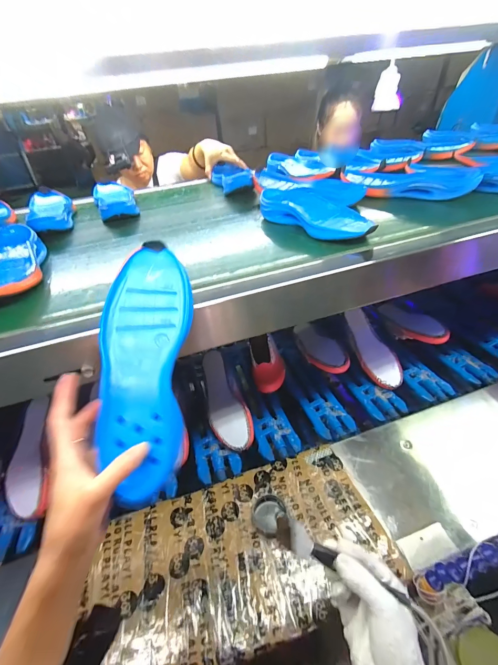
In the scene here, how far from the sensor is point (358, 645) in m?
0.328

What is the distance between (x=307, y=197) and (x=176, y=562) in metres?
0.702

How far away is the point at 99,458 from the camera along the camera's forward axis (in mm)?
305

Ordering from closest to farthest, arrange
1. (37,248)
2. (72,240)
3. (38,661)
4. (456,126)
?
1. (38,661)
2. (37,248)
3. (72,240)
4. (456,126)

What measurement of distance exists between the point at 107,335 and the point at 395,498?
1.823 feet

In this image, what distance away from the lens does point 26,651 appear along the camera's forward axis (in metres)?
0.252

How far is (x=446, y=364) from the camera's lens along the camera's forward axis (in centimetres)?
82.1

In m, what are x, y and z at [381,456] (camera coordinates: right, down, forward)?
(0.264, 0.248, 0.605)

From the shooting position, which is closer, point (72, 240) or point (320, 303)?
point (72, 240)

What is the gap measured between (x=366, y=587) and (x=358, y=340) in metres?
0.579

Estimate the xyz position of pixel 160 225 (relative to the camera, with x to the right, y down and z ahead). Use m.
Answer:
(-0.192, -0.230, 0.655)

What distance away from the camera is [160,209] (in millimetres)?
757

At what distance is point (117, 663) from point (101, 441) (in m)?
0.358

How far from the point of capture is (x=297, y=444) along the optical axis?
2.231ft

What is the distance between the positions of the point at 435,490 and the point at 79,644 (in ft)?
1.877

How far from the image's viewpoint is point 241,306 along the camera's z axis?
0.873 metres

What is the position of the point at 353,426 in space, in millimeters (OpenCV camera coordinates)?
(240, 217, 698)

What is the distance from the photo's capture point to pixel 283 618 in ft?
1.422

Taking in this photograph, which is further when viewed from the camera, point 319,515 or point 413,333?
point 413,333

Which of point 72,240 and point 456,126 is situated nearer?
point 72,240

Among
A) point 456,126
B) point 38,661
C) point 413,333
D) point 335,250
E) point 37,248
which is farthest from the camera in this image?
point 456,126

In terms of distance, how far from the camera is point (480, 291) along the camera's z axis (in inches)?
37.22

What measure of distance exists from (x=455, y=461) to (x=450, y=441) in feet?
0.189
